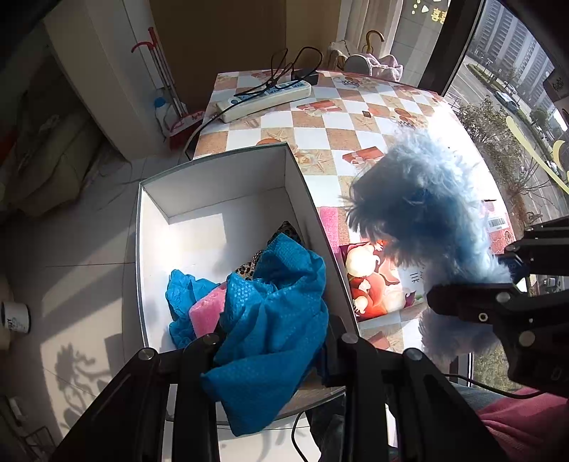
> Work out how far the spot at pixel (359,283) is from the camera's viewpoint. Report lengths in cm.
~22.7 cm
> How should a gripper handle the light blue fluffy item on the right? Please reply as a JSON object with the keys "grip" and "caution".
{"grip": "Close gently but firmly around a thick part of the item, as it is soft and compressible.", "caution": "Move slowly so that loose fibres do not catch in the gripper joints."}
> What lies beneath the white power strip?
The white power strip is on a checked tablecloth.
> In this photo, does the white open box near (213,181) lie less than 20 cm from the point the shot was taken from?
no
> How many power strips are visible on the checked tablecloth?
There is one power strip on the checked tablecloth.
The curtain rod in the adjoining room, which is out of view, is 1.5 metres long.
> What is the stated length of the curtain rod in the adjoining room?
1.5 metres
> Work out how far the spot at pixel (424,97) is from the camera's viewpoint. Report lengths in cm.
~48.0 cm
